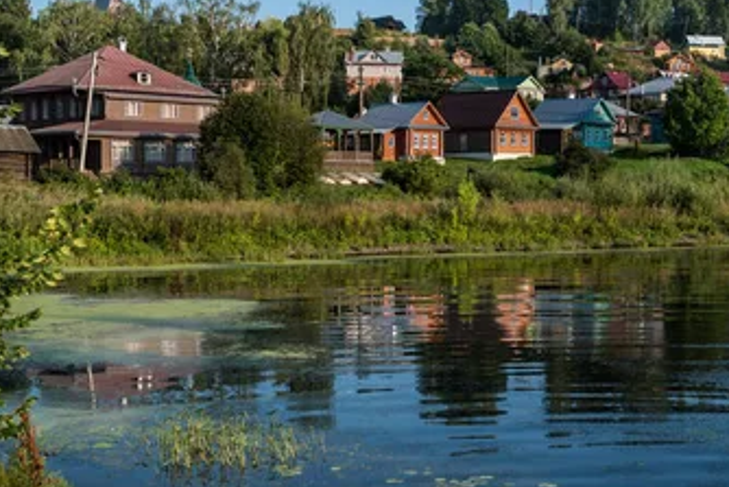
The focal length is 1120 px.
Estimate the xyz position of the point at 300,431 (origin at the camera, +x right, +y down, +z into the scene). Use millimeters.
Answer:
(-831, 2454, 15007)

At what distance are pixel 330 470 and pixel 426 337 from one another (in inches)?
428

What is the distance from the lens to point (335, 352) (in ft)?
72.0

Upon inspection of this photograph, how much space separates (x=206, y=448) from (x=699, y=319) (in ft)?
50.3

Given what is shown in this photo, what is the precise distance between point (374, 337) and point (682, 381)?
7707mm

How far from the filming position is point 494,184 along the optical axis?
2562 inches

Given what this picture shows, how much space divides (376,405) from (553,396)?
268 centimetres

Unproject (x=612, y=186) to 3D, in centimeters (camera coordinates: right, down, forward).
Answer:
(1277, -291, 5712)

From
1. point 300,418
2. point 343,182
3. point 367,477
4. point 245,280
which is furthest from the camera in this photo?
point 343,182

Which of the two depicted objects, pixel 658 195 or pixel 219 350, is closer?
pixel 219 350

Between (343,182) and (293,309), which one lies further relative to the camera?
(343,182)

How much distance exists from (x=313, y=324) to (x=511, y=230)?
86.3 ft

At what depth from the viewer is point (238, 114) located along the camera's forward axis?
2395 inches

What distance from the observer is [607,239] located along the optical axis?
51706 mm

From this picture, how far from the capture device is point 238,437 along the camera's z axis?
46.4ft

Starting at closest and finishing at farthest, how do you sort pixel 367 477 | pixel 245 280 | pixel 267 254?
pixel 367 477 < pixel 245 280 < pixel 267 254

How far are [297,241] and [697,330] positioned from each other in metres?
25.0

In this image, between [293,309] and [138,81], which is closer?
[293,309]

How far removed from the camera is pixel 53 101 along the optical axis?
76.0 meters

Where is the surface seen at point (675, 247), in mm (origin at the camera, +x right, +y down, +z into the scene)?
(14589, 228, 51876)

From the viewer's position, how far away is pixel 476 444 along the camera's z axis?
46.2 ft

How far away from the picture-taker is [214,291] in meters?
33.8

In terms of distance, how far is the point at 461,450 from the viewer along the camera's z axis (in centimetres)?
1379
